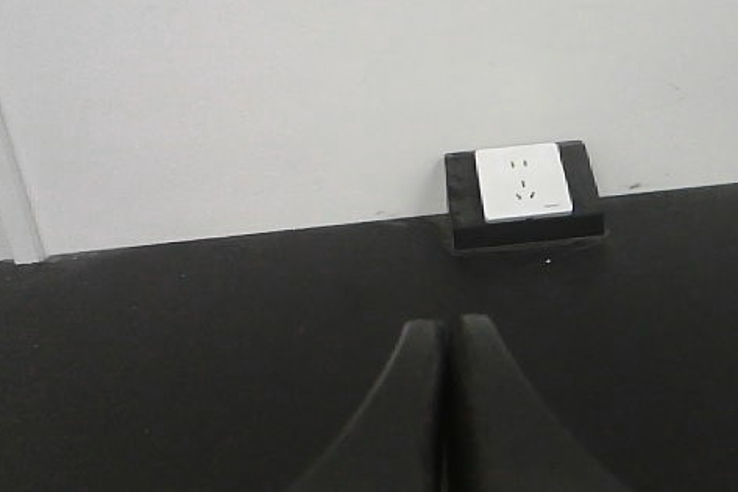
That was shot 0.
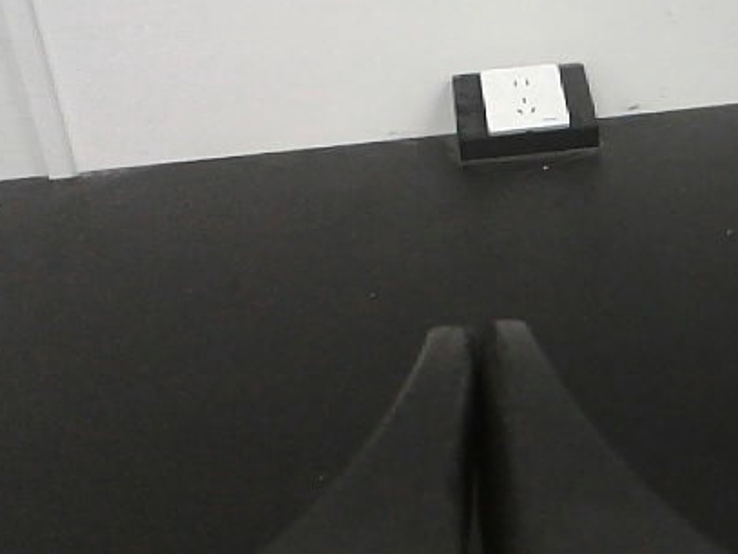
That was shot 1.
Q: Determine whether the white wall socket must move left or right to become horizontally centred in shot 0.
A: Left.
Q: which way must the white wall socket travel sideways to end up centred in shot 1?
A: Left.
